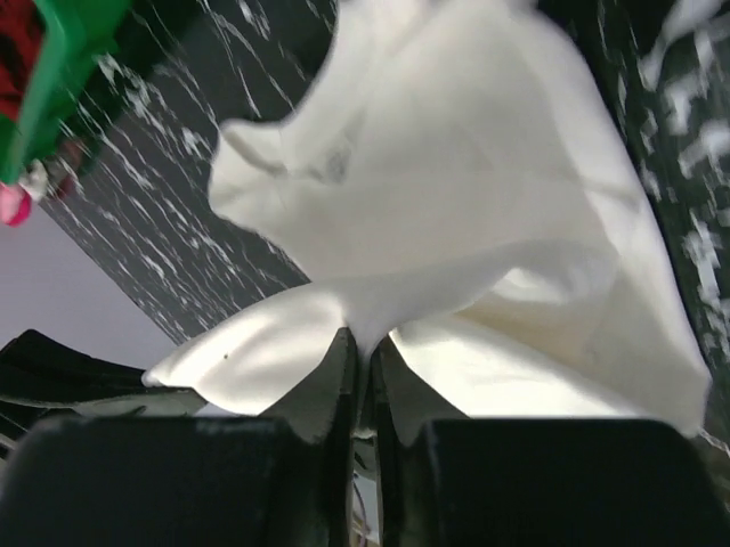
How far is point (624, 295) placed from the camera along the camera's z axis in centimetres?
21.5

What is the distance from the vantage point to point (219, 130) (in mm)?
311

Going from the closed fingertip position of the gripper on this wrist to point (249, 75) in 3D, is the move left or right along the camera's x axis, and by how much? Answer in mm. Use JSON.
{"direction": "left", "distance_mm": 68}

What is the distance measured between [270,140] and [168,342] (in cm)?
69.5

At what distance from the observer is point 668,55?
14.7 cm

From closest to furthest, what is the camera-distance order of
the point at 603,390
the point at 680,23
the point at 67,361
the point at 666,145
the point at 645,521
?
the point at 645,521 → the point at 680,23 → the point at 666,145 → the point at 603,390 → the point at 67,361

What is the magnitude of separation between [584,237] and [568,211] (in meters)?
0.015

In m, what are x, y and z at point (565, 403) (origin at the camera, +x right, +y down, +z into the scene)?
(0.104, 0.067, 0.235)

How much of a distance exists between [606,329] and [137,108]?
36.6cm

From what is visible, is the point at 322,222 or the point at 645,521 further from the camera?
the point at 322,222

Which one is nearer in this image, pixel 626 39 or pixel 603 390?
pixel 626 39

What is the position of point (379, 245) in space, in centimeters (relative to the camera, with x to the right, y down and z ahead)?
(0.6, -2.1, 29.2)

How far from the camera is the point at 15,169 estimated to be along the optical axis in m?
0.434

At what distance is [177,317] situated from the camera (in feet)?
2.301

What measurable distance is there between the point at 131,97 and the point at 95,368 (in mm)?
208

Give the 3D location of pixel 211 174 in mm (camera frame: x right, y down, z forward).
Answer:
(-127, -83, 357)

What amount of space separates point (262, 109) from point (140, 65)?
111mm

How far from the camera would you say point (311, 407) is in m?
0.082

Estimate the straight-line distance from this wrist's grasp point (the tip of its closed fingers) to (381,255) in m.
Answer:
0.152

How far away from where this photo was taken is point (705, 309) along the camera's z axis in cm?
20.3

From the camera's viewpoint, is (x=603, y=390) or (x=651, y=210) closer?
(x=651, y=210)

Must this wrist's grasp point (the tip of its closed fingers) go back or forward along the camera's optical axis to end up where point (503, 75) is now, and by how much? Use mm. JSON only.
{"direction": "forward", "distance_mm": 27}

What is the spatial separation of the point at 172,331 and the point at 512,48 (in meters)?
0.752

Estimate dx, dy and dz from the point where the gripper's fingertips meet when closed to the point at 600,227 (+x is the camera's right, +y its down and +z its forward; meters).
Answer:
(0.105, -0.042, 0.049)

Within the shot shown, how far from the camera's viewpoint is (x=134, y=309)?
2.707ft

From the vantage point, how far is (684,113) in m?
0.156

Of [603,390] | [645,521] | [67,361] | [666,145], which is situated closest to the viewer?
[645,521]
